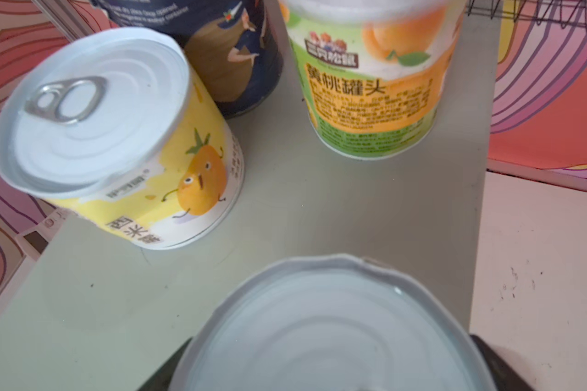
Determine the lateral and vertical displacement of the end effector required to align it with the white-lidded can @ (114, 140) in the tool frame. Answer in centimetres.
left by 7.5 cm, up by 4.9 cm
how far do the fingers have to go forward to get to the white-lidded can @ (114, 140)
Answer in centimetres.
4.3 cm
